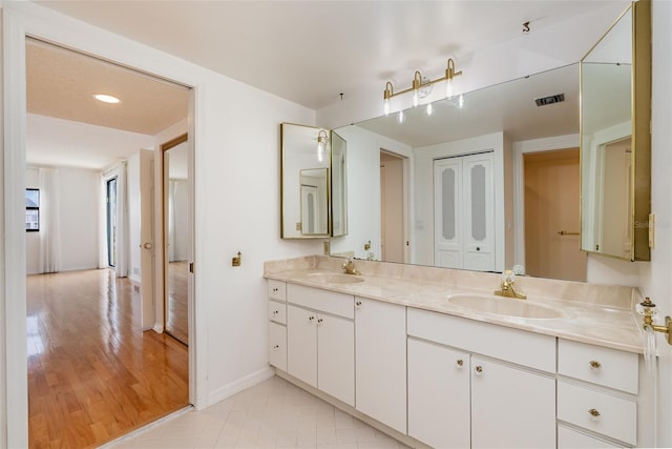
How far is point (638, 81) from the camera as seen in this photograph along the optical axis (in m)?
1.15

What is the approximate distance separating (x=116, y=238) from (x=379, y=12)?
752 cm

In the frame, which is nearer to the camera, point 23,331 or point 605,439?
point 605,439

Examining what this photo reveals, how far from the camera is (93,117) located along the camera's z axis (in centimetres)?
300

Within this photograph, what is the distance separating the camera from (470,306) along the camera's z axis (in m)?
1.74

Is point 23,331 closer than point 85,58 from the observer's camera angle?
Yes

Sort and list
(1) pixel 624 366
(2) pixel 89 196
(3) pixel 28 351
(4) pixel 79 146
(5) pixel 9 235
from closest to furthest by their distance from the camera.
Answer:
(1) pixel 624 366 → (5) pixel 9 235 → (3) pixel 28 351 → (4) pixel 79 146 → (2) pixel 89 196

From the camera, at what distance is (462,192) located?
202 cm

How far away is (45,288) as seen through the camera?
542cm

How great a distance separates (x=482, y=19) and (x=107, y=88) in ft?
8.99

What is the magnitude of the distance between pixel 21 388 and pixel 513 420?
2.26m

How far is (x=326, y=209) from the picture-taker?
8.89 feet

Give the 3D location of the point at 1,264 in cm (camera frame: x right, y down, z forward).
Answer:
(-153, 18, 131)

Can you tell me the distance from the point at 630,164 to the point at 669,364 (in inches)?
32.6

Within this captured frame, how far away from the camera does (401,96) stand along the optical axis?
2.21 meters

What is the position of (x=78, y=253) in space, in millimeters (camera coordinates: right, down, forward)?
(-6565, 749, 7305)

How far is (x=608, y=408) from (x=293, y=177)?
7.70ft

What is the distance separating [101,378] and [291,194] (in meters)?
2.22

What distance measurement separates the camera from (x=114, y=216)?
22.3ft

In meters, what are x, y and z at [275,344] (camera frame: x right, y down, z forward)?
(-0.50, 1.00, 2.39)

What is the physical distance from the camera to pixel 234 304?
2.23 metres

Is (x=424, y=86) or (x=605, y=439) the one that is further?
(x=424, y=86)

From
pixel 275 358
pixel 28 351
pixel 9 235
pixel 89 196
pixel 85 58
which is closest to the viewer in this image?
pixel 9 235
